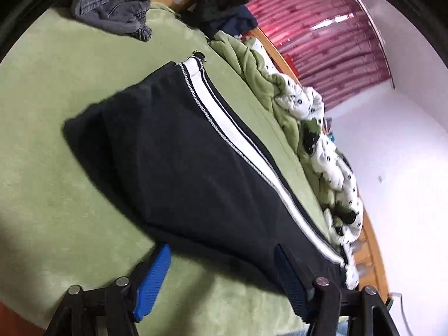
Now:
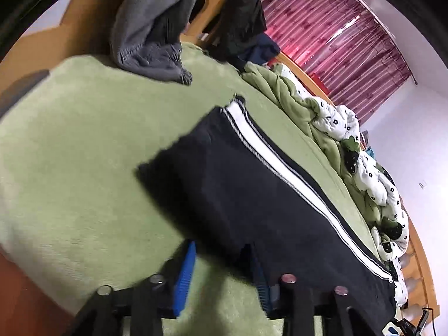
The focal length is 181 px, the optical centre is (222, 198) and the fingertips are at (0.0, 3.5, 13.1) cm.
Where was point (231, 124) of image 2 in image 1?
[185, 79]
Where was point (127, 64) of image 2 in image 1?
[84, 16]
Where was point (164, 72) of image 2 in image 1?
[122, 26]
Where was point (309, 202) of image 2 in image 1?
[259, 172]
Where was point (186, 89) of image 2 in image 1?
[142, 45]
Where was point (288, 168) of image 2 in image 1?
[241, 134]
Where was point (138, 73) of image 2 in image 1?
[93, 25]
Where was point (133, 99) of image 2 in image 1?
[78, 49]
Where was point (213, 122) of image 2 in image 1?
[164, 75]
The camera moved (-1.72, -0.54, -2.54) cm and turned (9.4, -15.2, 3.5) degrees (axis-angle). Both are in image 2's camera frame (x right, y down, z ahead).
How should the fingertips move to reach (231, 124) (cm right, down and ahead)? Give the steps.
Match in image 1: (185, 79)
Lens distortion: too large to triangulate
Depth ≈ 21.8 cm
Right of the camera ≈ 1.1 cm
Down from the camera ≈ -9.4 cm
From the fingertips = (right, down, depth) - fingertips = (1.1, -9.4, 21.8) - (0.0, 3.5, 13.1) = (1.1, -12.9, 8.7) cm
Would the fingertips close on that exact spot? no
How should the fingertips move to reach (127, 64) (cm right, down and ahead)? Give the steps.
Match in image 1: (84, 16)
Lens distortion: too large to triangulate
Depth ≈ 17.8 cm
Right of the camera ≈ -13.7 cm
Down from the camera ≈ -19.2 cm
From the fingertips = (right, down, depth) - fingertips = (-13.7, -19.2, 17.8) - (0.0, 3.5, 13.1) = (-13.7, -22.7, 4.7) cm
Would the fingertips close on that exact spot? no
